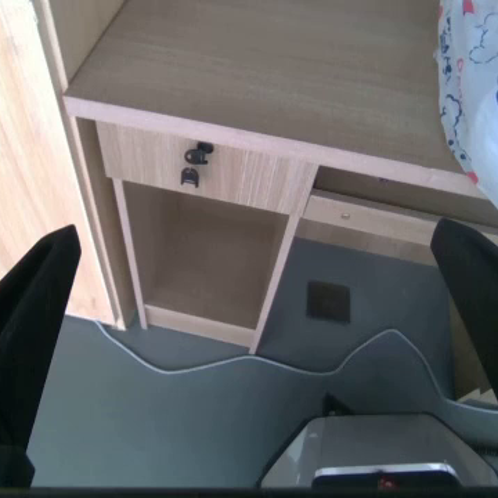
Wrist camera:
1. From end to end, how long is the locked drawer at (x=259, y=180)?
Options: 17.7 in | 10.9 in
10.9 in
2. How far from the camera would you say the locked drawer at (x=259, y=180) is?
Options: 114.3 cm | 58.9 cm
58.9 cm
